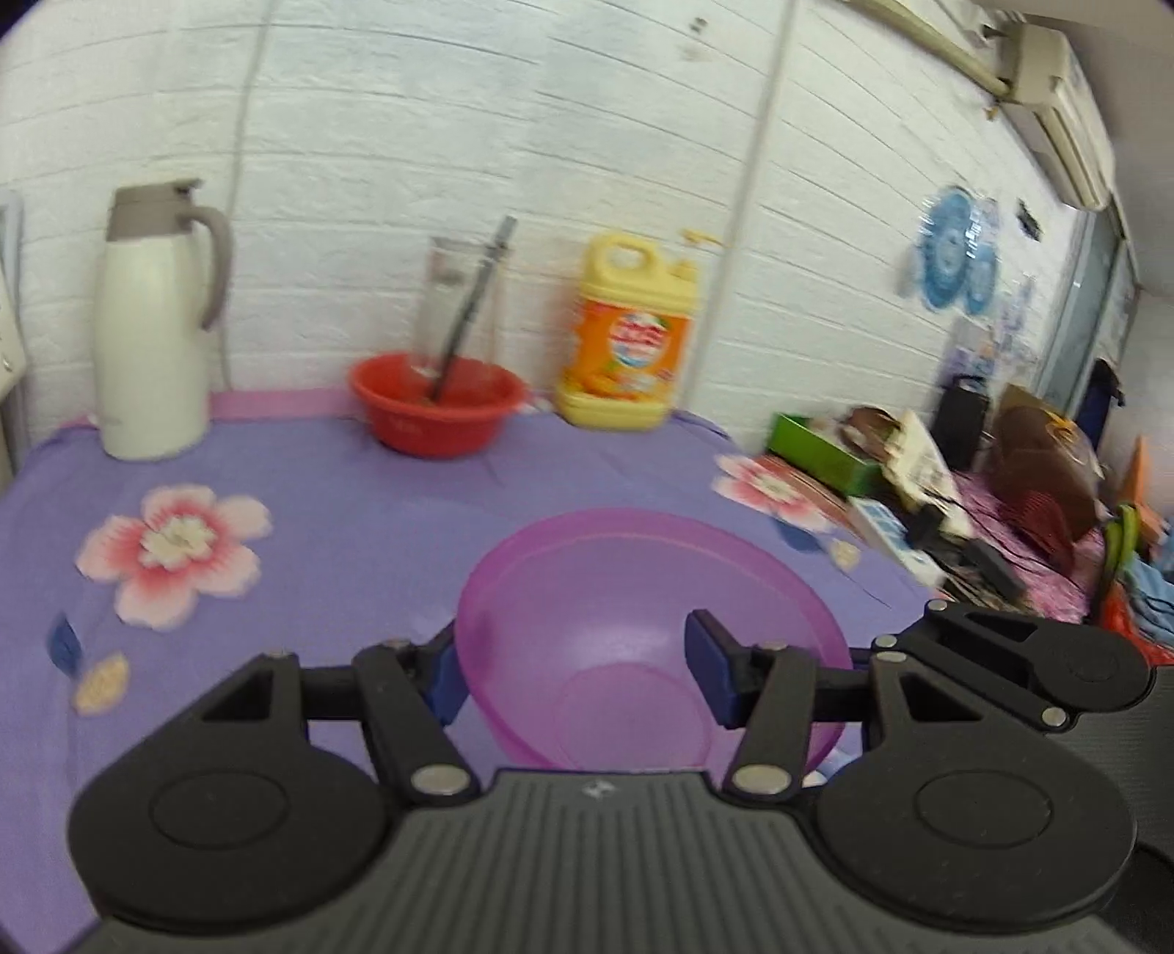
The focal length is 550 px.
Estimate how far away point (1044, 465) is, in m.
1.01
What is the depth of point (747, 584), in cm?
17.8
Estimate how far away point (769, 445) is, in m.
1.00
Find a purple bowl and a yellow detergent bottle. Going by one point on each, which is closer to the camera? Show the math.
Purple bowl: at (572, 614), depth ≈ 17.0 cm
Yellow detergent bottle: at (637, 310), depth ≈ 60.3 cm
Depths: 17.0 < 60.3
Closer: purple bowl
